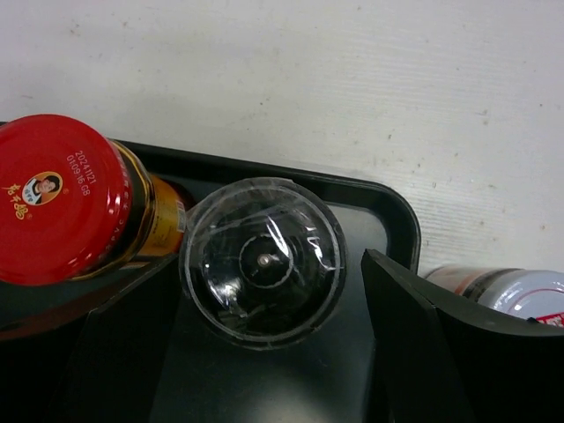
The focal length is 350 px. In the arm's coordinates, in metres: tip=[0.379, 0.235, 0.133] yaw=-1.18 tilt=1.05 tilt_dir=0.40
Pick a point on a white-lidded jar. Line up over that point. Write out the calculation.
White-lidded jar: pixel (525, 294)
Going straight down, the gripper lands at: (272, 259)
Error right in the picture: about 0.116 m
Error up in the picture: about -0.018 m
Picture right, in the arm's axes = (cos(yaw), sin(yaw)) = (cos(-1.18), sin(-1.18)) = (0.381, -0.925)
Picture up, in the arm's axes = (-sin(yaw), cos(yaw)) = (0.925, 0.381)
Move = error right * picture right + error up * picture up = 0.116 * (0.381, -0.925) + (-0.018) * (0.925, 0.381) = (0.028, -0.114) m
Goal = tip + move = (0.379, 0.235) + (0.028, -0.114) = (0.407, 0.121) m
Distance to move = sqrt(0.028^2 + (-0.114)^2) = 0.117 m
Lined up to begin with (within 0.02 m)? 0.117 >= 0.02, so no
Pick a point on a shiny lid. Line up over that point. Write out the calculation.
Shiny lid: pixel (263, 256)
Going straight down, the gripper lands at: (272, 259)
Error right in the picture: about -0.002 m
Error up in the picture: about 0.001 m
Picture right, in the arm's axes = (cos(yaw), sin(yaw)) = (cos(-1.18), sin(-1.18)) = (0.381, -0.925)
Picture up, in the arm's axes = (-sin(yaw), cos(yaw)) = (0.925, 0.381)
Move = error right * picture right + error up * picture up = -0.002 * (0.381, -0.925) + 0.001 * (0.925, 0.381) = (0.000, 0.002) m
Goal = tip + move = (0.379, 0.235) + (0.000, 0.002) = (0.379, 0.237) m
Distance to move = sqrt(0.000^2 + 0.002^2) = 0.002 m
Lined up to begin with (within 0.02 m)? 0.002 < 0.02, so yes
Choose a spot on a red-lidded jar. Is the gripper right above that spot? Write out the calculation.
Red-lidded jar: pixel (85, 211)
Going straight down, the gripper lands at: (272, 259)
Error right in the picture: about -0.066 m
Error up in the picture: about 0.018 m
Picture right, in the arm's axes = (cos(yaw), sin(yaw)) = (cos(-1.18), sin(-1.18)) = (0.381, -0.925)
Picture up, in the arm's axes = (-sin(yaw), cos(yaw)) = (0.925, 0.381)
Move = error right * picture right + error up * picture up = -0.066 * (0.381, -0.925) + 0.018 * (0.925, 0.381) = (-0.008, 0.068) m
Goal = tip + move = (0.379, 0.235) + (-0.008, 0.068) = (0.371, 0.303) m
Distance to move = sqrt((-0.008)^2 + 0.068^2) = 0.068 m
Lined up (within 0.02 m)? 0.068 >= 0.02, so no
